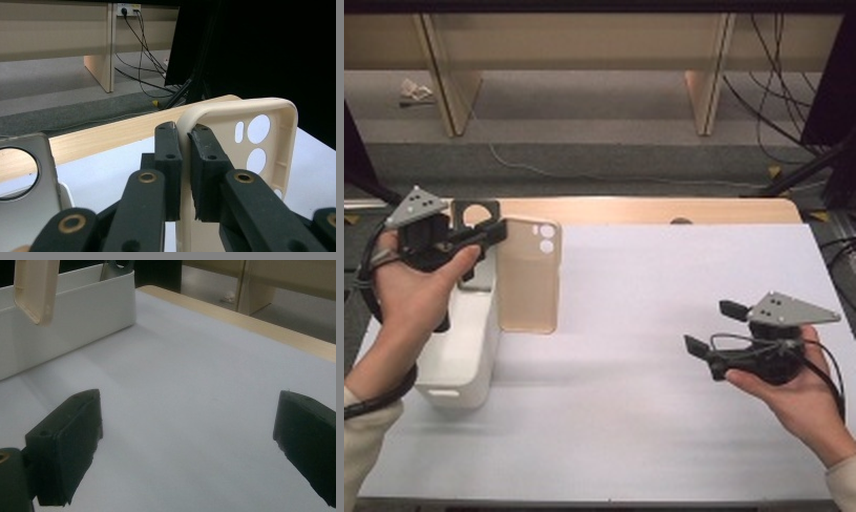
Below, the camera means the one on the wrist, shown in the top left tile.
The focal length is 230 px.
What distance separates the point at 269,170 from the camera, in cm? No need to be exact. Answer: about 20 cm
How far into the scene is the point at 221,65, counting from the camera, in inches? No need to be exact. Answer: about 57 in
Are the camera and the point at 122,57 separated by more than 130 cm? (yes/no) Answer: yes
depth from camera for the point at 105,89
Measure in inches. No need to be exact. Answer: about 74 in
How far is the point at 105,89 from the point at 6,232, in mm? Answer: about 1755 mm
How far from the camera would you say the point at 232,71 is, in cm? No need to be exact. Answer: about 138 cm
